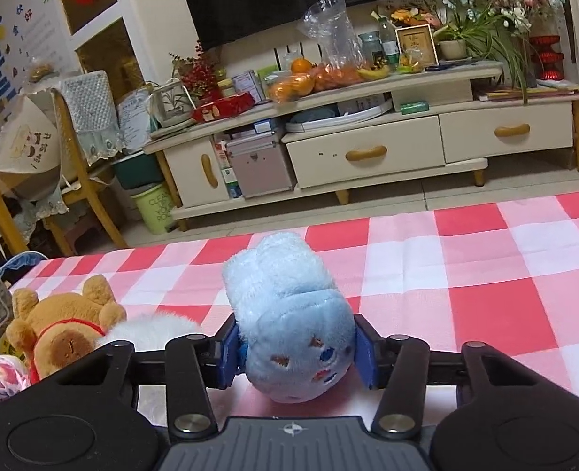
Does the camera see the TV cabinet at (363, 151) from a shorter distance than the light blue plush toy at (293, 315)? No.
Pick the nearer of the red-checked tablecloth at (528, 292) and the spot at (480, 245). The red-checked tablecloth at (528, 292).
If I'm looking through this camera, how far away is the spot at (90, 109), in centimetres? Roughly 130.2 cm.
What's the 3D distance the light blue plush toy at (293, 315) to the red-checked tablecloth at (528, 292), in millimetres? Roughly 145 mm.
